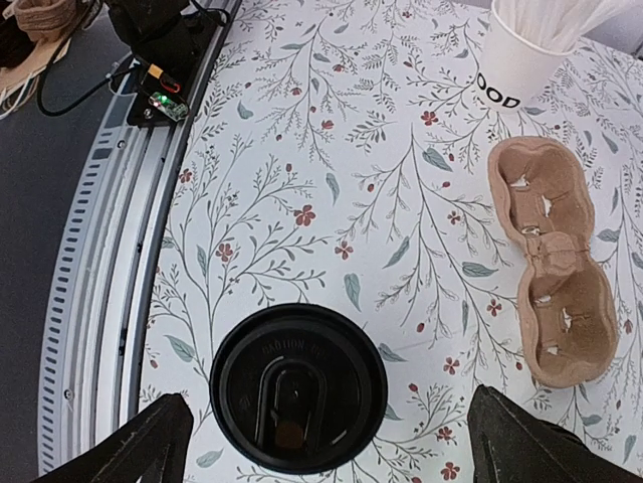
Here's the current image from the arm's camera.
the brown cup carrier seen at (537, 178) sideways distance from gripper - right 8.3 inches
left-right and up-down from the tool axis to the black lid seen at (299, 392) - left 0.5 inches, then down 1.4 inches
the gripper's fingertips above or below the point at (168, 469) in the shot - above
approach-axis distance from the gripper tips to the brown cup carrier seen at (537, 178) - 8.9 inches
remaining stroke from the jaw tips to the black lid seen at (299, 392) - 1.5 inches
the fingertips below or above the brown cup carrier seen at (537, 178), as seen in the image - below
